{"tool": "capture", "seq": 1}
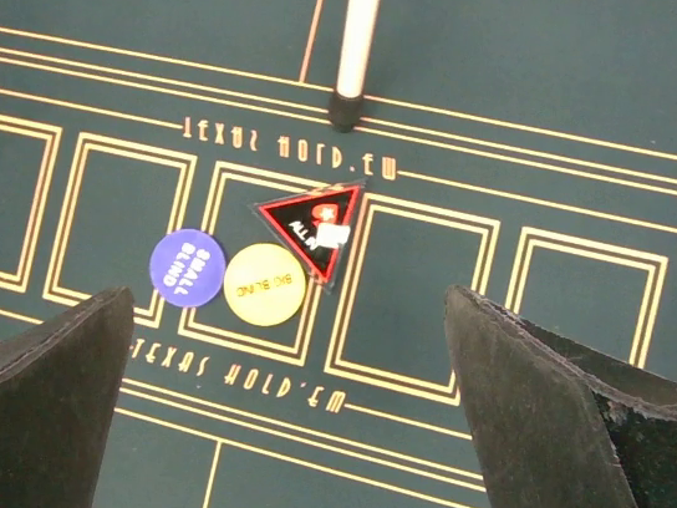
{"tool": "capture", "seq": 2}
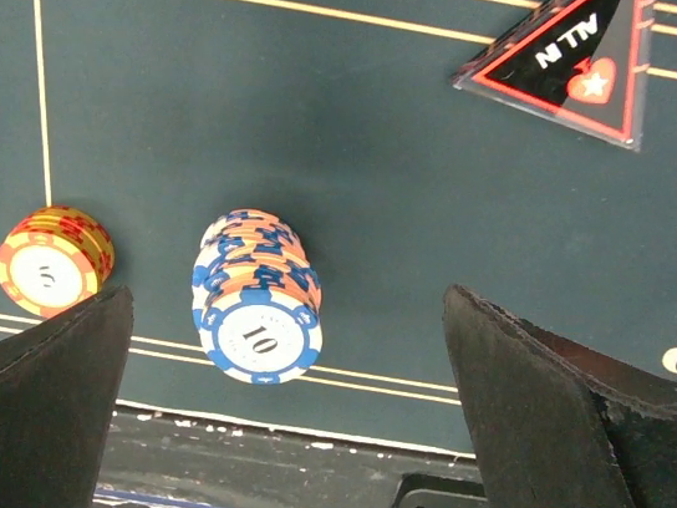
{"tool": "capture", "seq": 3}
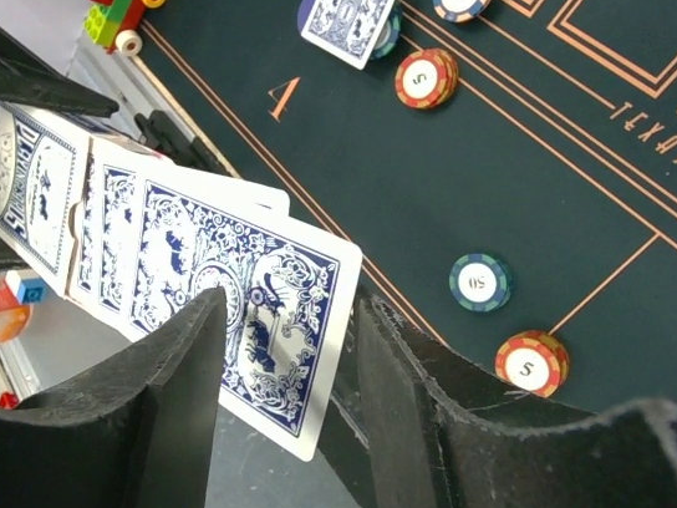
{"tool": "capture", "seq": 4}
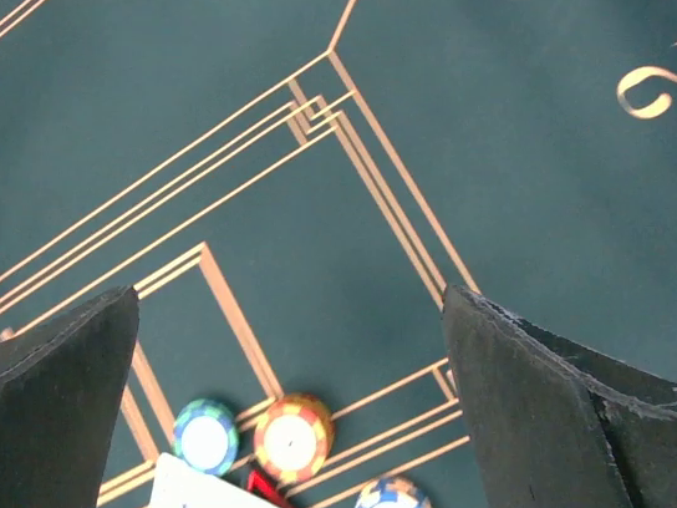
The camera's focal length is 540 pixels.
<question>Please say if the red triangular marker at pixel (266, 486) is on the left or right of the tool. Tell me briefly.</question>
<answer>Going by the photo, left.</answer>
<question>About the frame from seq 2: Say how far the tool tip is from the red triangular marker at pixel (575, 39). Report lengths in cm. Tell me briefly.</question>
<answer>Around 12.8 centimetres, I'd say.</answer>
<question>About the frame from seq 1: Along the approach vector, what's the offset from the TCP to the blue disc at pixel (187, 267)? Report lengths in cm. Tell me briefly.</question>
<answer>12.7 centimetres along the approach axis.</answer>
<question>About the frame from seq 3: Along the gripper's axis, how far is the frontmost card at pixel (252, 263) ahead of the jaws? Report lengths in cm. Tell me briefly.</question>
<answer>1.7 centimetres.</answer>
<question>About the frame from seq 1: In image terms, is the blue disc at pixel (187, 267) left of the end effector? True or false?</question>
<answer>True.</answer>
